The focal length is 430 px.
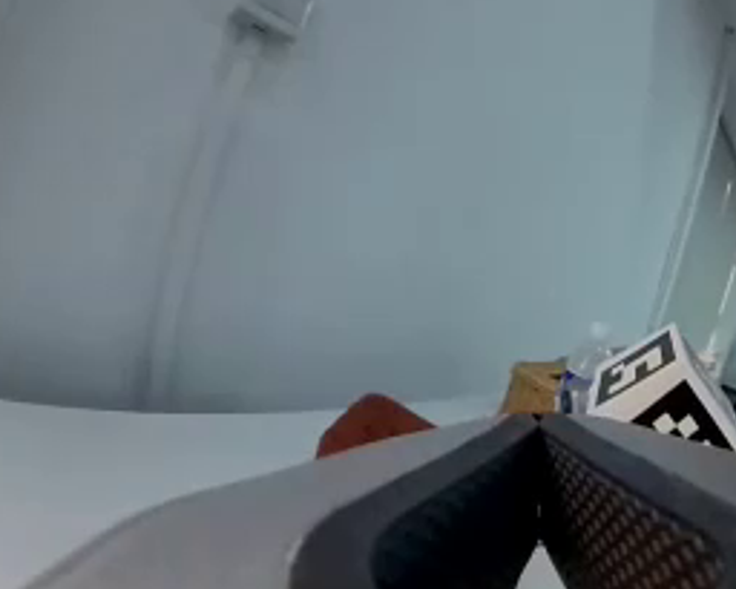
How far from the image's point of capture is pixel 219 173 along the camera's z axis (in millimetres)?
554

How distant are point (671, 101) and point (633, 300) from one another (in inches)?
31.60

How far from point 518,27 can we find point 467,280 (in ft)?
1.721

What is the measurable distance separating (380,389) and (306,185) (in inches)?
16.09

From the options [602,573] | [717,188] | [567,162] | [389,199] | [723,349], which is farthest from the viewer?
[723,349]

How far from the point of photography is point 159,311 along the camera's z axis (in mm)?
571

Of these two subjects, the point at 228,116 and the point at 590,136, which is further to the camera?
the point at 590,136

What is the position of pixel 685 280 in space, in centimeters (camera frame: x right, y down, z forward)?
(219.3, -1.9, 251.6)

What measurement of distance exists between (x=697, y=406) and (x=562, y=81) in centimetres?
88.5

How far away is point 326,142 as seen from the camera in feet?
2.005

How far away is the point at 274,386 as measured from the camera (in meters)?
0.712

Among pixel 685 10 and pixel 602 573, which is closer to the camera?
pixel 602 573

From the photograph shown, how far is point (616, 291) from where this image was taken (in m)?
1.357

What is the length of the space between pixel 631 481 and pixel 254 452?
48.6 cm

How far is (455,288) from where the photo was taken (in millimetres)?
867

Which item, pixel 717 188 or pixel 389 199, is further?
pixel 717 188

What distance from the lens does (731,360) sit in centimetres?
322.2

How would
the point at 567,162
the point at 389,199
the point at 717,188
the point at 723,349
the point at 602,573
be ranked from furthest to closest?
the point at 723,349, the point at 717,188, the point at 567,162, the point at 389,199, the point at 602,573

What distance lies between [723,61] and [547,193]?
1538 millimetres

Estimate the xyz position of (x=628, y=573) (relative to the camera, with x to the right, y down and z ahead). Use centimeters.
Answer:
(4.2, 5.4, 6.5)

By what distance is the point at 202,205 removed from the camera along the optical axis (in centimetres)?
55.7

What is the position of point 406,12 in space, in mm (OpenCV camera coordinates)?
(34, -424, 584)

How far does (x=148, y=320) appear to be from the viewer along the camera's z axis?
1.861 feet
